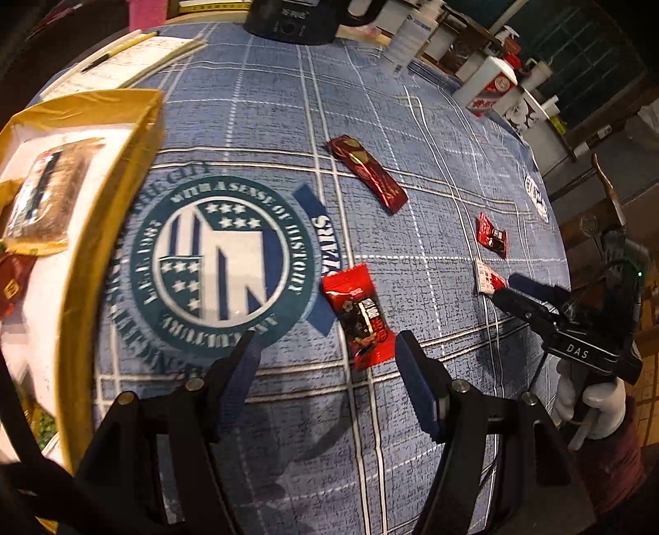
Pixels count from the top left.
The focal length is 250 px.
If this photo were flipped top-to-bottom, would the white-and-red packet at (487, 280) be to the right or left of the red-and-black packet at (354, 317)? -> Right
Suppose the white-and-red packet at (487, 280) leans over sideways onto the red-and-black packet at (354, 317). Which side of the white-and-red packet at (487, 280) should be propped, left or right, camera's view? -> Left
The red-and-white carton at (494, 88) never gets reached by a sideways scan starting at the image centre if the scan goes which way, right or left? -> Left
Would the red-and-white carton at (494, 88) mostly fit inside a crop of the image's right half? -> Yes
